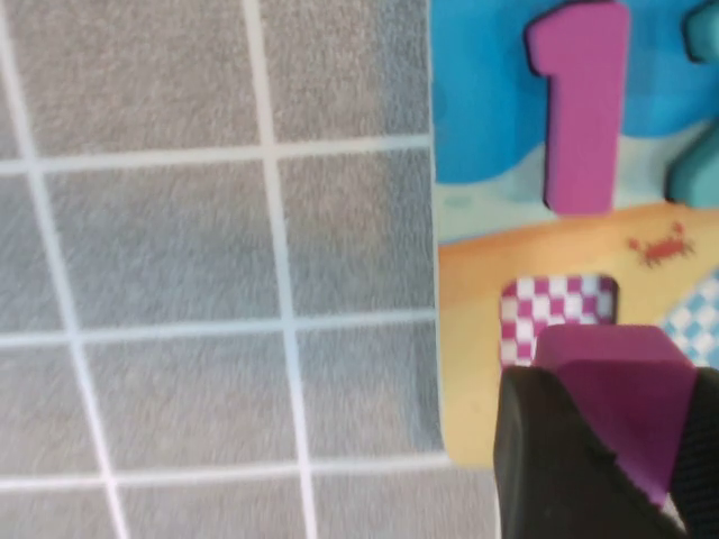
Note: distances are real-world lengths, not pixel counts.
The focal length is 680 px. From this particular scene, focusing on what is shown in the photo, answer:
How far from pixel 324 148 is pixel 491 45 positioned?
3.8 cm

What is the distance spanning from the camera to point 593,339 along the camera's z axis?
0.112 metres

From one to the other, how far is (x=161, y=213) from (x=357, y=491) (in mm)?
81

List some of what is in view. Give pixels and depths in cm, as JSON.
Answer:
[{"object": "board", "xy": [467, 338], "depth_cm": 14.8}]

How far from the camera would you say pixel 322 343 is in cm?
15.5

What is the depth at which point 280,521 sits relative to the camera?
0.564 ft

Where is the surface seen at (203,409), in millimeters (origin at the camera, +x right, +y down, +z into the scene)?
(-37, 31, 161)

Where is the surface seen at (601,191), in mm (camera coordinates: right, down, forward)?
(45, -16, 129)

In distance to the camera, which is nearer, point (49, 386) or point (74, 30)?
point (74, 30)

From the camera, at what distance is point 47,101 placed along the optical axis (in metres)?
0.137

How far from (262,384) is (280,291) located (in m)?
0.024

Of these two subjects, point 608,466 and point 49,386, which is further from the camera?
point 49,386

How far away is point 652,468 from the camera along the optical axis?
0.115 metres

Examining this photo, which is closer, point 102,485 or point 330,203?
point 330,203

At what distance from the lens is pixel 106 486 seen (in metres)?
0.170

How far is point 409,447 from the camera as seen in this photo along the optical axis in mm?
164

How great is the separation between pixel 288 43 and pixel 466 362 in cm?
7.6

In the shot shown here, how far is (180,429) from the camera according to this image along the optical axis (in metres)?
0.163
